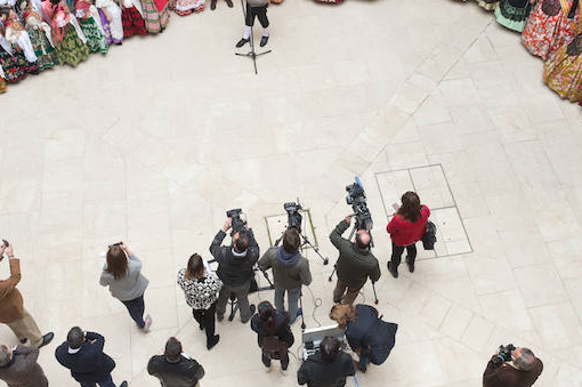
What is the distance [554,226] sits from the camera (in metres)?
8.10

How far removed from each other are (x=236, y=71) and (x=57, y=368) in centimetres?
439

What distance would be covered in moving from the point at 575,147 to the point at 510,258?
1.90 metres

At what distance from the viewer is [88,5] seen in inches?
367

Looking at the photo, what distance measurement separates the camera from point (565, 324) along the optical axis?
7.38 metres

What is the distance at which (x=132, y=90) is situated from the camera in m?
9.44

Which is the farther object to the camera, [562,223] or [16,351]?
[562,223]

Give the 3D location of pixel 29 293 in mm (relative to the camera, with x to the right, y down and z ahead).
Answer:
(-2650, 1012, 7596)

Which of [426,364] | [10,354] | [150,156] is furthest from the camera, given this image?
[150,156]

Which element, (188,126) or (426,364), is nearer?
(426,364)

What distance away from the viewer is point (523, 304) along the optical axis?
751 centimetres

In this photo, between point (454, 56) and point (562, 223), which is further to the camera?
point (454, 56)

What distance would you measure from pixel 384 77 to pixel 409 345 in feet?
12.5

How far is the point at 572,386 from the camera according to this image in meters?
6.98

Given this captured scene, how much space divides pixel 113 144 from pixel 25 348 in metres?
3.31

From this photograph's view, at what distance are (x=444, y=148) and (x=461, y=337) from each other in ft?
8.09

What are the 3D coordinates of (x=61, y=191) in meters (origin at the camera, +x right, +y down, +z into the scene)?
(-2.60, -0.03, 8.42)

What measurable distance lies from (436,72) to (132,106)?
12.9 ft

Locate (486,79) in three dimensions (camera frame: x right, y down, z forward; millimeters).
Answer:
(2537, -1481, 9532)

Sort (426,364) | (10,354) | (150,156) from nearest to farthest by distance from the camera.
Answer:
(10,354) → (426,364) → (150,156)

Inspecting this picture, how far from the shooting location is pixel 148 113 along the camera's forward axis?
919 centimetres

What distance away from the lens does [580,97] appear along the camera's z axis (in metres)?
9.20

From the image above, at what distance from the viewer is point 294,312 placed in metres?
7.27
